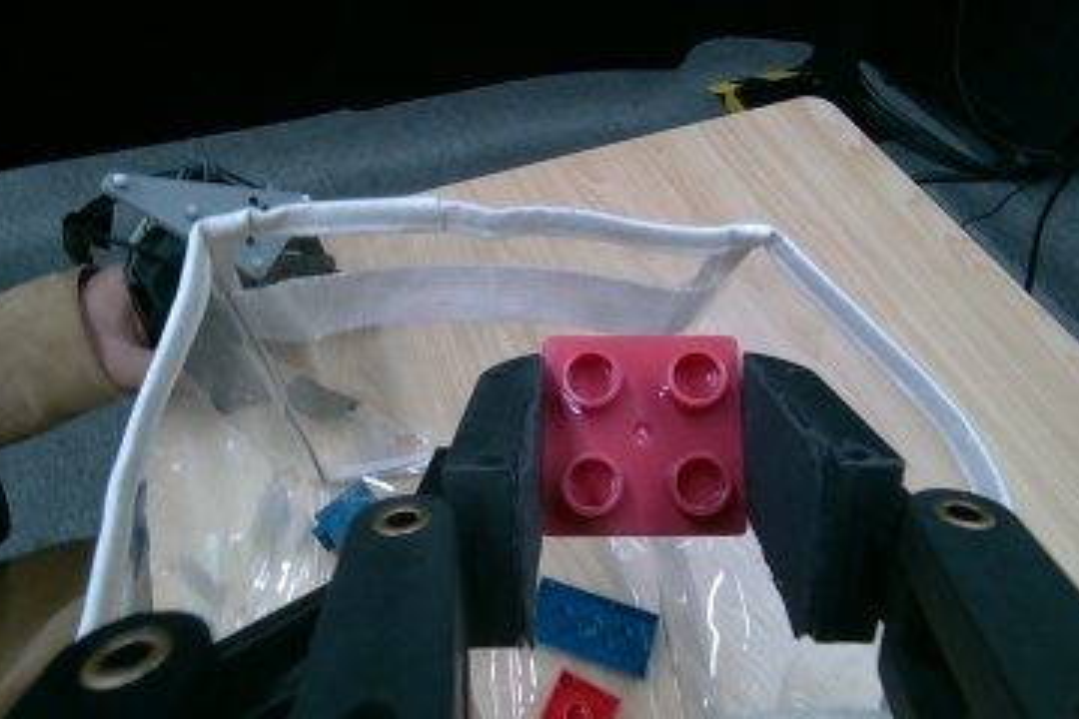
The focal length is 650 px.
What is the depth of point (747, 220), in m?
0.508
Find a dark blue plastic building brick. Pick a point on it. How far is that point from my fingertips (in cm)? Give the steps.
Where the fingertips would meet: pixel (638, 397), depth ≈ 11.2 cm
Dark blue plastic building brick: pixel (588, 624), depth ≈ 32.9 cm
Ahead = object depth − fingertip depth = 32.9 − 11.2 = 21.7 cm
Right of the fingertips ≈ -0.8 cm
Down from the fingertips ≈ 12.8 cm
Total distance = √(ahead² + right² + down²) = √(21.7² + (-0.8)² + 12.8²) = 25.2 cm
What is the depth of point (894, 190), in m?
0.534
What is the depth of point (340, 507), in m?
0.330
